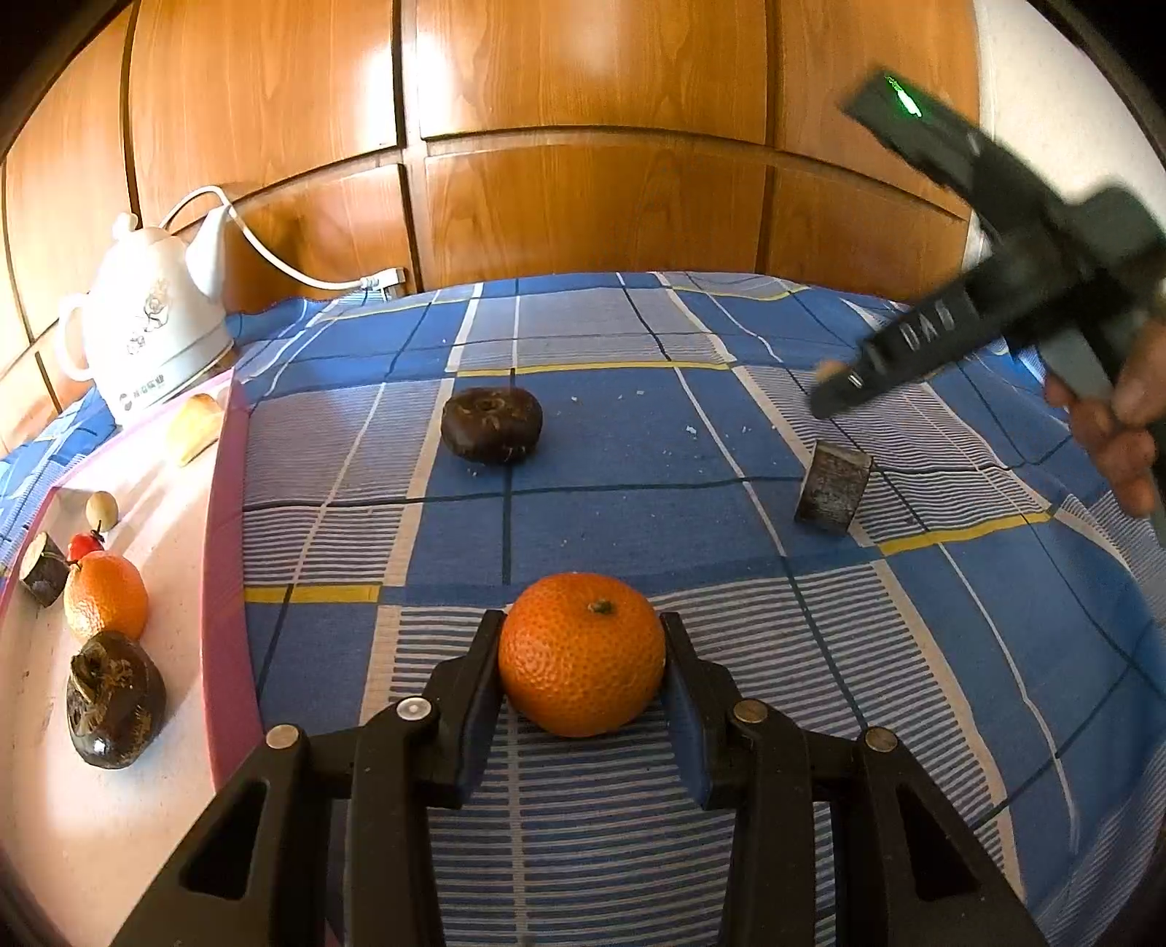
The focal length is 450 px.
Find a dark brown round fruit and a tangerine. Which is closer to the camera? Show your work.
Dark brown round fruit: at (492, 425), depth ~ 17.7 cm
Tangerine: at (581, 654), depth ~ 8.7 cm
Comparison: 8.7 < 17.7
Closer to the camera: tangerine
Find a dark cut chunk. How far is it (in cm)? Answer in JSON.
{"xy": [833, 486], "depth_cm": 14.2}
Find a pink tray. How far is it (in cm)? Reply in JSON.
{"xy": [223, 583], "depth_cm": 10.9}
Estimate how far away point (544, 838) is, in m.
0.081
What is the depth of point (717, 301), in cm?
35.6
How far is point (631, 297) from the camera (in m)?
0.352
